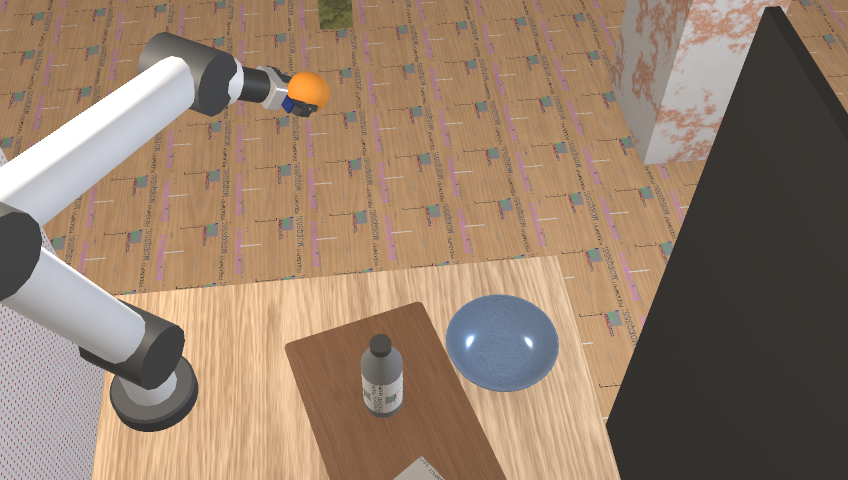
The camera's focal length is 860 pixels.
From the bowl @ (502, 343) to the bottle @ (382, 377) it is 0.25 meters.
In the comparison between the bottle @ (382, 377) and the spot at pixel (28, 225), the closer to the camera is the spot at pixel (28, 225).
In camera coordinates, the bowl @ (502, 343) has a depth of 1.36 meters.
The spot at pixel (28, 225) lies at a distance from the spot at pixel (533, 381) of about 0.74 meters.
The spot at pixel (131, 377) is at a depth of 1.14 meters.
